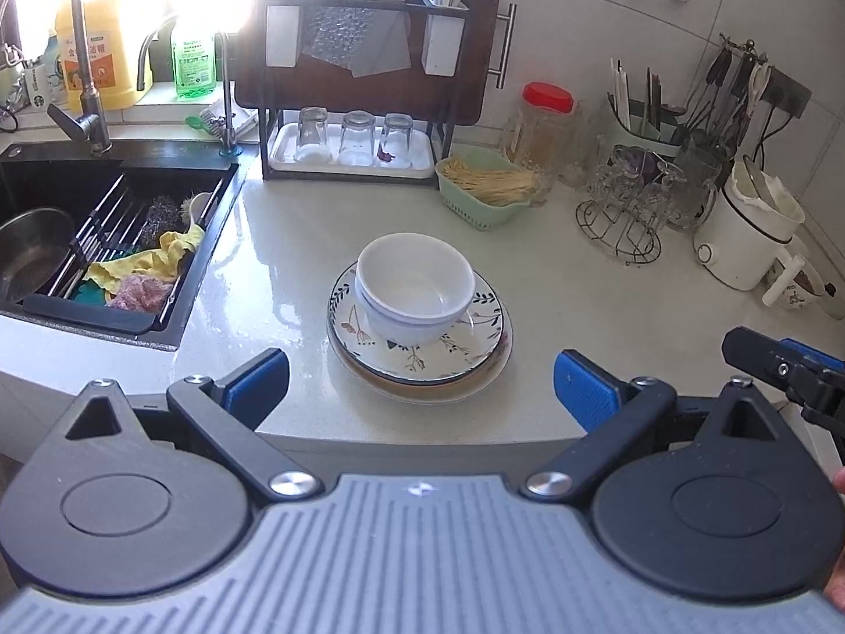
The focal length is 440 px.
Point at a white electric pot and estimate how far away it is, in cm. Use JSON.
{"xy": [741, 235], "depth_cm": 59.9}
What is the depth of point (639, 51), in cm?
70.7
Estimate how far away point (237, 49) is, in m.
0.597
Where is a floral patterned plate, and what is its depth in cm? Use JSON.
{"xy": [473, 338], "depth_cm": 46.1}
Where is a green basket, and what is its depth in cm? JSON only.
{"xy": [480, 214], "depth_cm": 61.6}
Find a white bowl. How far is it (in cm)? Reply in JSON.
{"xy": [415, 277], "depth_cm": 48.7}
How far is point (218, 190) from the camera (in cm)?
65.6
